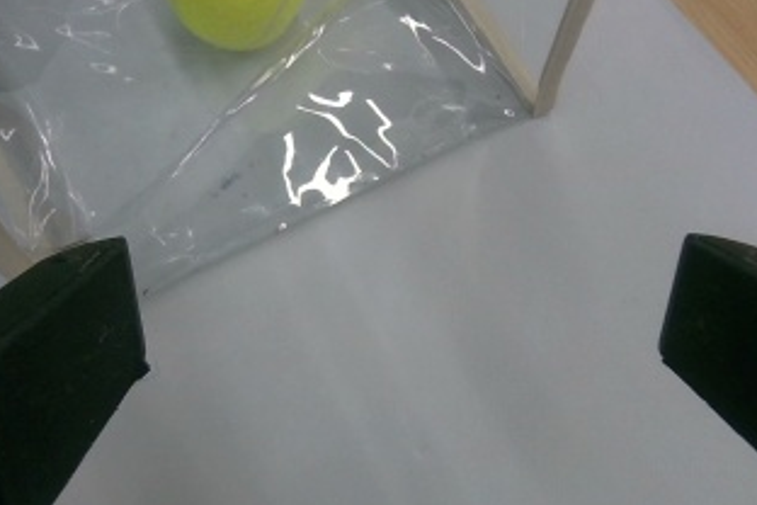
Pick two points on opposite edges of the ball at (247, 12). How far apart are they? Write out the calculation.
Real size ≈ 5.7 cm
Edge pixels: (175, 12), (297, 12)
Apparent size = 297 - 175 = 122 px
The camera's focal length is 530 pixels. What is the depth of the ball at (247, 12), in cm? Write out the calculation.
Depth = focal length · real size / apparent size = 530 · 5.7 / 122 = 24.8 cm
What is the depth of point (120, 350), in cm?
7.9
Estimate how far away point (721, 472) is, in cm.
22.1
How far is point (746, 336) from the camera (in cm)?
7.4
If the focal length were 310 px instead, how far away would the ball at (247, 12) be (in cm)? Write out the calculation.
Depth = focal length · real size / apparent size = 310 · 5.7 / 122 = 14.5 cm
